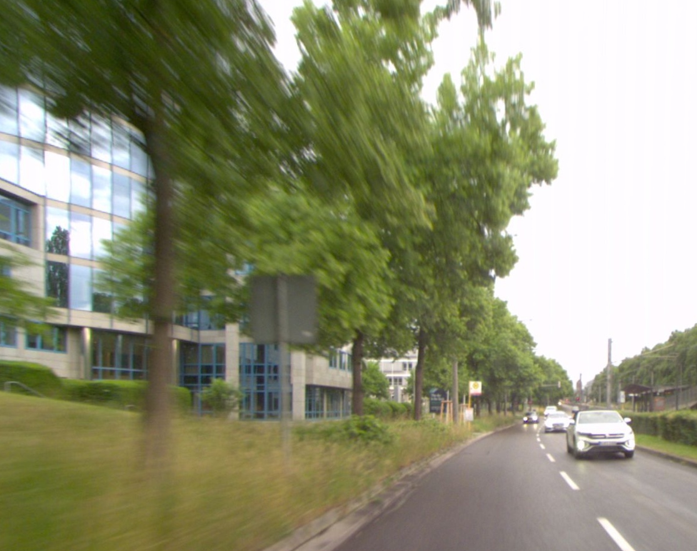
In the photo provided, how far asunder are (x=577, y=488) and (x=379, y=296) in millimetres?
5282

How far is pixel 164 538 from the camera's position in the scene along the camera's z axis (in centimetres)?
490

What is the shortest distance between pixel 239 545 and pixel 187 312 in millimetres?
9482

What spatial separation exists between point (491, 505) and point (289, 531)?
3717 mm

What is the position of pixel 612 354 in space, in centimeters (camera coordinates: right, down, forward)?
(1513, 406, 3033)

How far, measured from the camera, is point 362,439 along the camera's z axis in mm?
13037

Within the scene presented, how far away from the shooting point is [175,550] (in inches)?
176

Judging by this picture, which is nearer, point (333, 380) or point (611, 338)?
point (611, 338)

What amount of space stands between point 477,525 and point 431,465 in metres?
7.81

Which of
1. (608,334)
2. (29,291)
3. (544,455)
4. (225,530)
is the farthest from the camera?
(608,334)

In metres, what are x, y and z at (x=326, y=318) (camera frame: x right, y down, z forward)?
(-0.27, 0.67, 9.43)

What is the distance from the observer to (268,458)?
10.3 m

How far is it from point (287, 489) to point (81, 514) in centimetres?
311

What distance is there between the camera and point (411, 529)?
24.4 feet

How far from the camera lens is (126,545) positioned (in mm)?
4356

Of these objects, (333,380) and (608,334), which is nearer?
(608,334)

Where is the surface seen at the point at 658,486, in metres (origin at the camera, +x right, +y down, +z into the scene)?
(5.76, 3.79, 9.19)

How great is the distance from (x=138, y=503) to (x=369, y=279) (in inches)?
229

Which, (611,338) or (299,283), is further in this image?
(611,338)

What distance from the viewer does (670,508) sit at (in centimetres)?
720

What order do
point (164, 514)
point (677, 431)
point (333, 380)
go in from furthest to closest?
1. point (333, 380)
2. point (677, 431)
3. point (164, 514)

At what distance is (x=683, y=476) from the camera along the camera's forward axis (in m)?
10.3

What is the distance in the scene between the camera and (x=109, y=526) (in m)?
4.18
